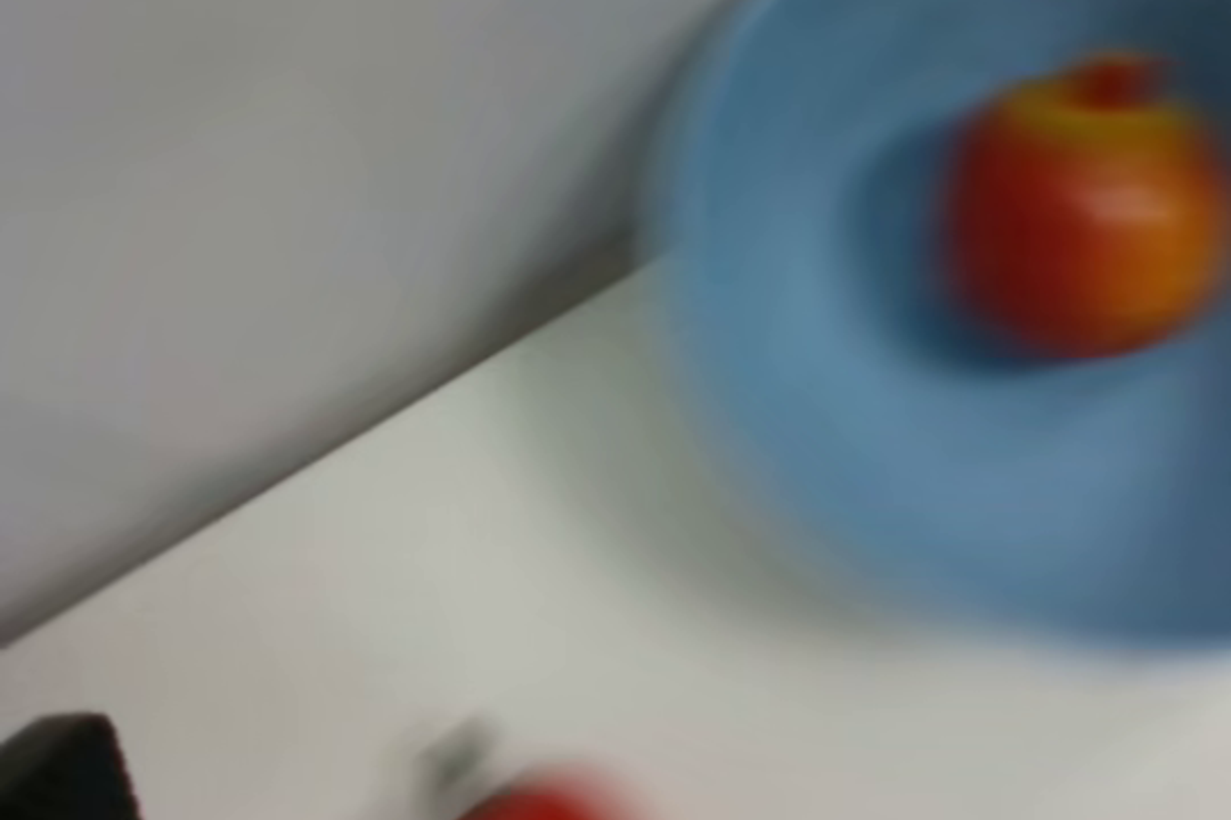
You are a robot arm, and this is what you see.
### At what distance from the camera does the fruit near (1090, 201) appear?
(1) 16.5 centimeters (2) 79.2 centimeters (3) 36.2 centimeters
3

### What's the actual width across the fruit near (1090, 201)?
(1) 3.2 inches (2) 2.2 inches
1

